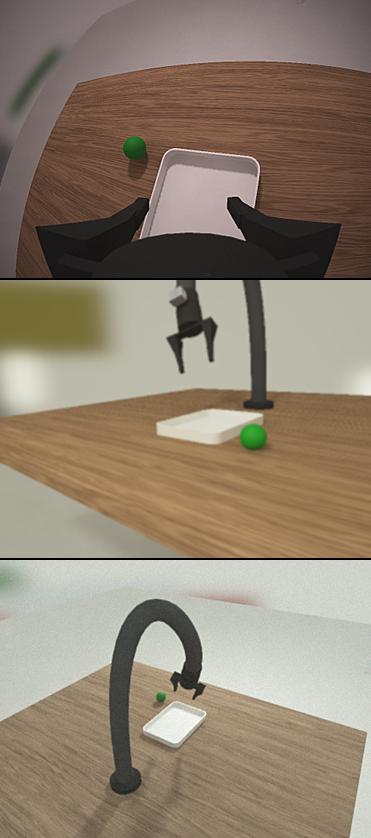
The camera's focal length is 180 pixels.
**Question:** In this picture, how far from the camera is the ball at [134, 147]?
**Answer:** 0.30 m

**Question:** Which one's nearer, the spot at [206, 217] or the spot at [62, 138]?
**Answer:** The spot at [206, 217]

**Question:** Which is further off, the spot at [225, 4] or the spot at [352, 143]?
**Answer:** The spot at [225, 4]

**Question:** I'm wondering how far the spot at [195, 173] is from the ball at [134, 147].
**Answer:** 0.11 m

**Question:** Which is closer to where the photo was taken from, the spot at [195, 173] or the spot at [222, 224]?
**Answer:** The spot at [222, 224]

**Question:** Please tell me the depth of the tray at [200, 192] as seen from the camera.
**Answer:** 0.26 m

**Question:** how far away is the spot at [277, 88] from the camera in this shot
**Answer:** 0.30 m

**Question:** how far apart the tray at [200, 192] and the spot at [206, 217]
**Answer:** 0.04 m

